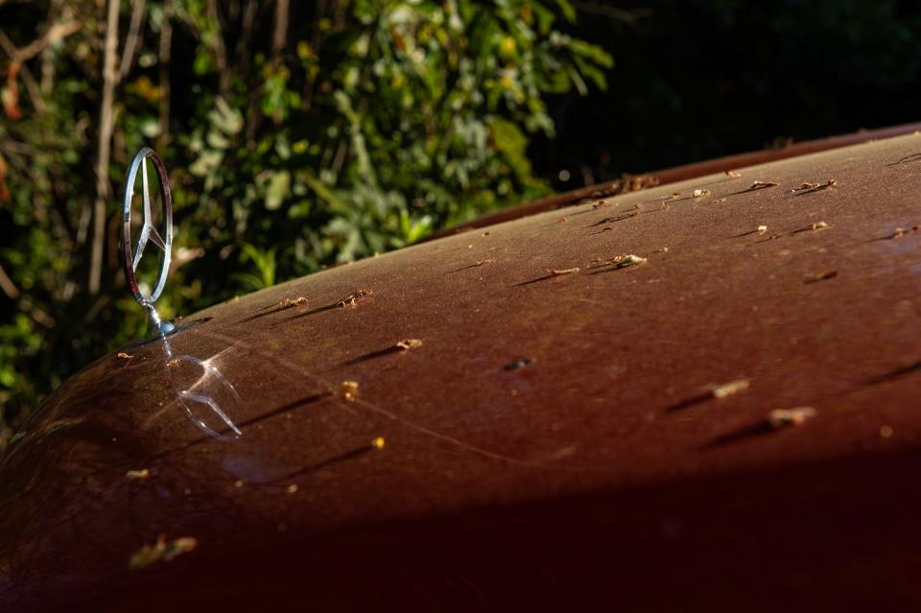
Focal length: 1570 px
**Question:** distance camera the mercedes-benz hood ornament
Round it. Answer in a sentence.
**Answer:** The image puts the mercedes-benz hood ornament at a depth of 68cm.

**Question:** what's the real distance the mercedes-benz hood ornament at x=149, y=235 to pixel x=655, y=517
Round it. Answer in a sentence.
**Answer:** The segment joining the mercedes-benz hood ornament at x=149, y=235 and pixel x=655, y=517 has a length of 33cm.

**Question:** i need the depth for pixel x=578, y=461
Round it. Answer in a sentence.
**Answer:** The camera is separated from pixel x=578, y=461 by 45cm.

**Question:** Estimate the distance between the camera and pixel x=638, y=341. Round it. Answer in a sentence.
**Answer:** The z-distance from the camera to pixel x=638, y=341 is 49cm.

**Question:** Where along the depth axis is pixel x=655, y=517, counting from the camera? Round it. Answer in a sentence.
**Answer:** Pixel x=655, y=517 appears at a camera distance of 43cm.

